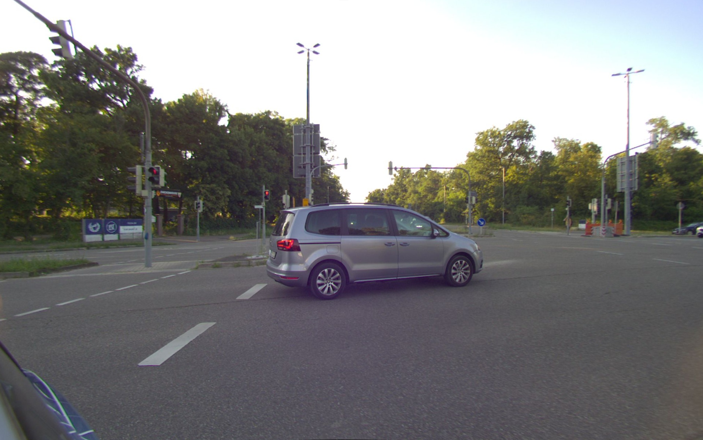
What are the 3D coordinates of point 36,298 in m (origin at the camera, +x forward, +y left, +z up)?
(6.94, 5.88, -1.47)

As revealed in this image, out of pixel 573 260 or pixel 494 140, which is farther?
pixel 494 140

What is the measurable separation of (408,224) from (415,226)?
0.15m

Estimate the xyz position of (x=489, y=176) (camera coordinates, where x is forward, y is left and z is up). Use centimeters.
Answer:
(6785, -2664, 762)

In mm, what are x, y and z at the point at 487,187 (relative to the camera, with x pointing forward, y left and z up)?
(68956, -26640, 5673)

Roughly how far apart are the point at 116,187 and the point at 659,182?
69.8 m

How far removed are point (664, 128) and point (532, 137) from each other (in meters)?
25.0

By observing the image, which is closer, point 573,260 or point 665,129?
point 573,260

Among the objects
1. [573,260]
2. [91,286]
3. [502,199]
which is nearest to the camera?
[91,286]

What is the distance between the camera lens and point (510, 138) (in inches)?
2747

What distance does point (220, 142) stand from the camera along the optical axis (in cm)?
3998

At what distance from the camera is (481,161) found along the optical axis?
70.9 metres

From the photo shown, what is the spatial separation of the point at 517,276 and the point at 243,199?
37628mm

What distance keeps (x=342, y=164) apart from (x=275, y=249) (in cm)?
2177

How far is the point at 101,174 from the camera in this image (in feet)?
94.6

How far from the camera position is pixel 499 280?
27.0 feet

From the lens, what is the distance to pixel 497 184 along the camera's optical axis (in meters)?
73.9

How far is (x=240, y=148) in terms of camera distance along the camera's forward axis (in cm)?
4061

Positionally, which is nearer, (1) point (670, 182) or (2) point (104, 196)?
(2) point (104, 196)

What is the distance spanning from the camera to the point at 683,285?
734 cm

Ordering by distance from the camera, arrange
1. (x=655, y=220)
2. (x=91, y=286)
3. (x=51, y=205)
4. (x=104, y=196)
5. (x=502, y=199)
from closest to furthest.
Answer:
(x=91, y=286)
(x=51, y=205)
(x=104, y=196)
(x=655, y=220)
(x=502, y=199)

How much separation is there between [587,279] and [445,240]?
349cm

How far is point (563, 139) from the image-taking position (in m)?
77.6
